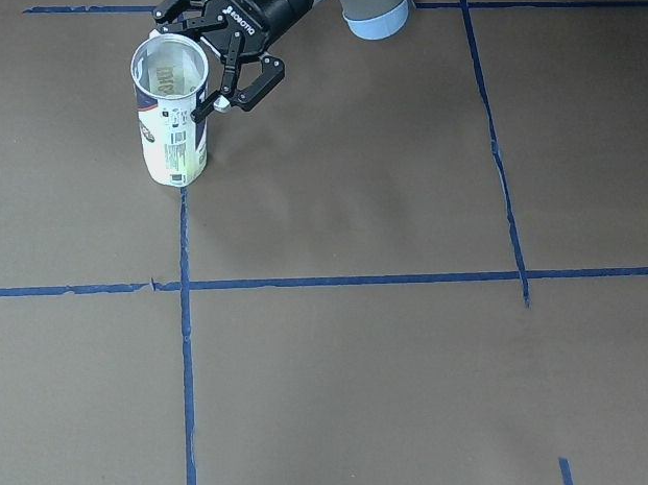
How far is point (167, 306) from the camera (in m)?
0.82
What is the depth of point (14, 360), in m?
0.79
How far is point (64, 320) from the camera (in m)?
0.81
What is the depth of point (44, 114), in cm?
92.1
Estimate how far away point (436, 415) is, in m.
0.78
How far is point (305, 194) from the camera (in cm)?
88.8
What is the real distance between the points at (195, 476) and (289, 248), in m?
0.28
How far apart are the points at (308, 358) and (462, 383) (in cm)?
17.5
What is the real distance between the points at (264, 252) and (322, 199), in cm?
10.1
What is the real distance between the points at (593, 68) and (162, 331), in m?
0.68
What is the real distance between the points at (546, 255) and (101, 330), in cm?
53.6
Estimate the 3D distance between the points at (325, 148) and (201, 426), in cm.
37.3
